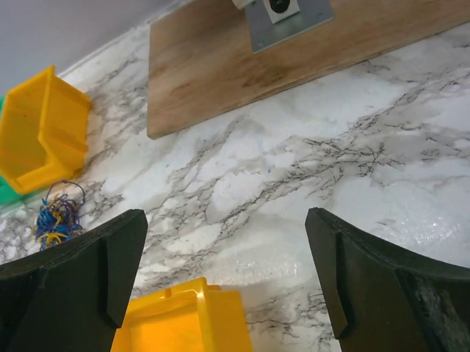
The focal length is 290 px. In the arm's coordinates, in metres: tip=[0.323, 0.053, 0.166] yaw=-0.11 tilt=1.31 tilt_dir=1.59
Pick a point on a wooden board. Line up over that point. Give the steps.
Wooden board: at (206, 73)
Spot straight below the gripper: (302, 253)
Gap right in the image ~ -0.099 m
Gap up in the image ~ 0.242 m
Image right, in the arm's axes = (cos(yaw), sin(yaw)) = (cos(-0.11), sin(-0.11)) = (0.994, -0.110)
Image up, in the arm's axes = (-sin(yaw), cos(yaw)) = (0.110, 0.994)
Move = gap right * image right + gap up * image up = -0.099 * (0.994, -0.110) + 0.242 * (0.110, 0.994) = (-0.072, 0.251) m
New position = tip + move = (0.323, 0.053) + (-0.072, 0.251) = (0.251, 0.304) m
Length of the move = sqrt((-0.072)**2 + 0.251**2) = 0.261 m
Lined up to begin with (within 0.02 m)? 0.261 >= 0.02, so no
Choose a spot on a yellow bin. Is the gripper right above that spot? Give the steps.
Yellow bin: at (45, 113)
Spot straight below the gripper: (302, 253)
Gap right in the image ~ -0.338 m
Gap up in the image ~ 0.216 m
Image right, in the arm's axes = (cos(yaw), sin(yaw)) = (cos(-0.11), sin(-0.11)) = (0.994, -0.110)
Image up, in the arm's axes = (-sin(yaw), cos(yaw)) = (0.110, 0.994)
Move = gap right * image right + gap up * image up = -0.338 * (0.994, -0.110) + 0.216 * (0.110, 0.994) = (-0.312, 0.252) m
New position = tip + move = (0.323, 0.053) + (-0.312, 0.252) = (0.011, 0.305) m
Length of the move = sqrt((-0.312)**2 + 0.252**2) = 0.401 m
Lined up (within 0.02 m)? 0.401 >= 0.02, so no
